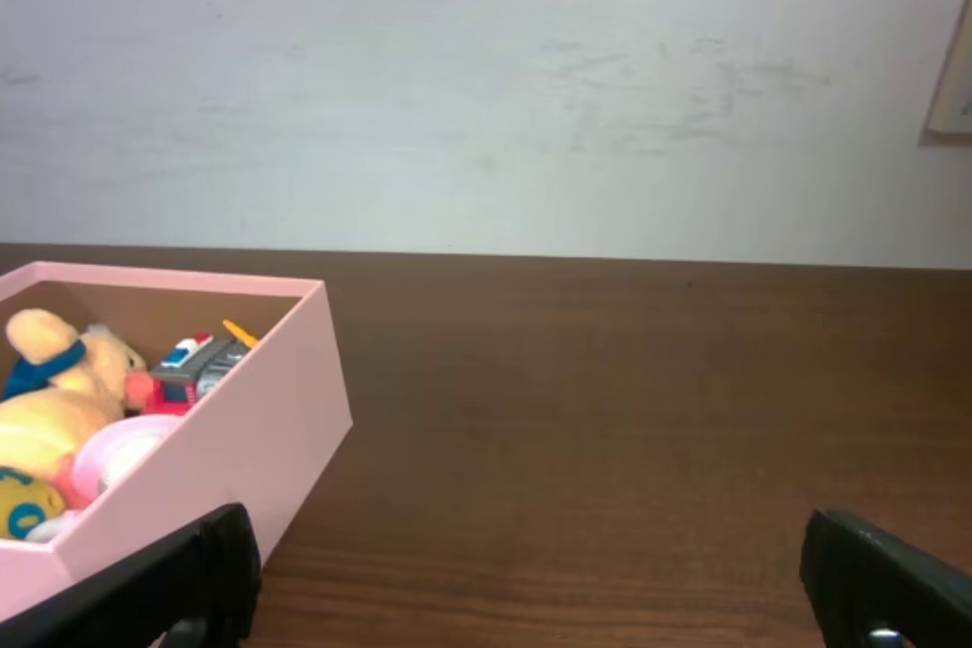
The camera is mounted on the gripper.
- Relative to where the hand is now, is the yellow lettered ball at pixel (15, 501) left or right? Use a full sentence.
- Compared with the jaws, the yellow lettered ball at pixel (15, 501) is off to the left.
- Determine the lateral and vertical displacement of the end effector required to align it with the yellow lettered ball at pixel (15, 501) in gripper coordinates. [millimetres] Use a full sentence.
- In the end effector's frame, pointing the fingers straight at the yellow lettered ball at pixel (15, 501) calls for a shift of 222 mm to the left and 100 mm down.
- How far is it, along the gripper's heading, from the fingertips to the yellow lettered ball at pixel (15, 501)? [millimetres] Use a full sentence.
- The approach-axis offset between the TCP and the yellow lettered ball at pixel (15, 501) is 118 mm.
